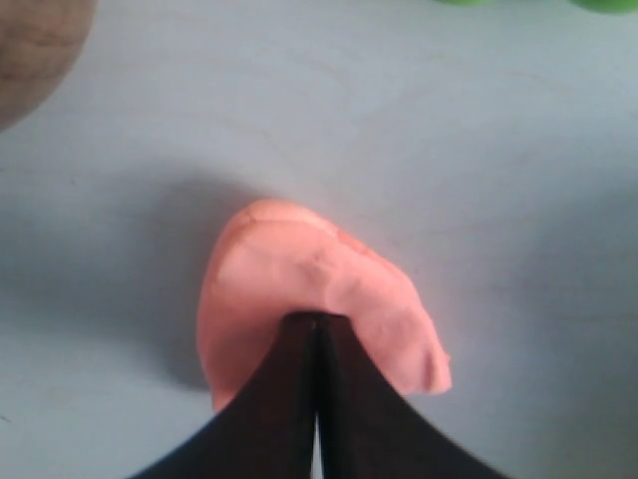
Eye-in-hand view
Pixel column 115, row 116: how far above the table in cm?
0.0 centimeters.
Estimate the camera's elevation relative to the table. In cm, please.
10.9 centimeters.
